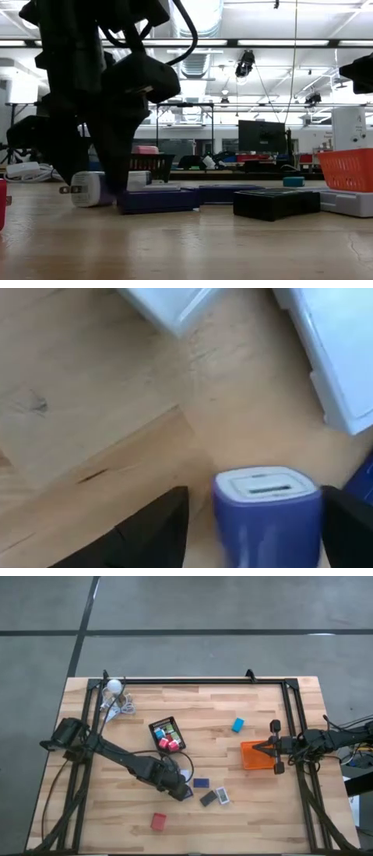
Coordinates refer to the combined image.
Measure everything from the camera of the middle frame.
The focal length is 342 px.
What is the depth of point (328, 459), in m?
0.116
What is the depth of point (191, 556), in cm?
11.4
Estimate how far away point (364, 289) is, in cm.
8.8
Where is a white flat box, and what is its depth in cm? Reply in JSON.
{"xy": [351, 325], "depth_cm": 9.0}
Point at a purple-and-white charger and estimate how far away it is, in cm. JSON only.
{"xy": [267, 530], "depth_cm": 8.6}
